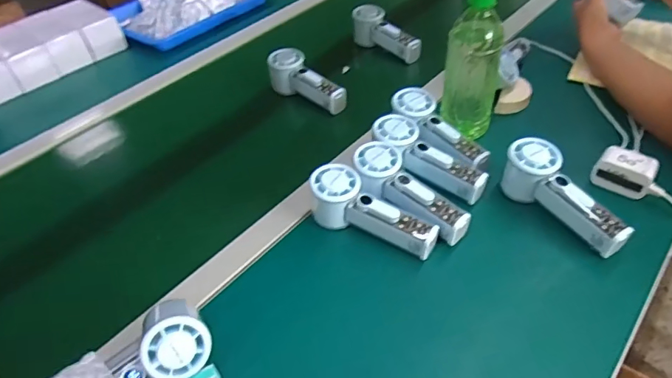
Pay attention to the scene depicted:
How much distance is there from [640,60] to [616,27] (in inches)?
4.00

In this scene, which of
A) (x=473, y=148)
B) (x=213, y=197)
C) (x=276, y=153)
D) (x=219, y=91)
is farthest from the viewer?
(x=219, y=91)

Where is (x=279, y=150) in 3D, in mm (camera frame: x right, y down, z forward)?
(-87, -58, 717)

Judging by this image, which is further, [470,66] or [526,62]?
[526,62]

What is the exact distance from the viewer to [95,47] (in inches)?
35.84

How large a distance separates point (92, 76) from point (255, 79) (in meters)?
0.358

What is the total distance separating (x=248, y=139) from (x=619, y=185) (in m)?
0.506

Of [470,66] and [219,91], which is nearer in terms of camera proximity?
[470,66]

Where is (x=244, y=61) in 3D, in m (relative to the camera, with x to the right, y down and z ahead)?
(-0.172, -0.238, 0.870)

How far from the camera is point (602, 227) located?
485 millimetres

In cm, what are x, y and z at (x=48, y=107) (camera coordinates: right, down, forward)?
(-55.2, -15.7, 89.4)

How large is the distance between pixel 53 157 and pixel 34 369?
33.3 cm

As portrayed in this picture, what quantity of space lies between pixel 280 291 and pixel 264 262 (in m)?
0.038

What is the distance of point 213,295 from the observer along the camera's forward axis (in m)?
0.503

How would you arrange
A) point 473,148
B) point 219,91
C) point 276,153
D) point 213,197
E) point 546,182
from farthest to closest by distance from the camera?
1. point 219,91
2. point 276,153
3. point 213,197
4. point 473,148
5. point 546,182

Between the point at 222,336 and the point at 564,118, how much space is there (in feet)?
1.788

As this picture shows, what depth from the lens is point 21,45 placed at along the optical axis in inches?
32.95

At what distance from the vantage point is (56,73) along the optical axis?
2.884 feet

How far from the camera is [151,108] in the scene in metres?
0.758

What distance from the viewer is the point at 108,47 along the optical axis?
927 millimetres

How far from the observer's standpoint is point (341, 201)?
51.6 cm

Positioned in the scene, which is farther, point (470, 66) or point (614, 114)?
point (614, 114)

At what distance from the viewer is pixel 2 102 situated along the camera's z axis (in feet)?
2.723
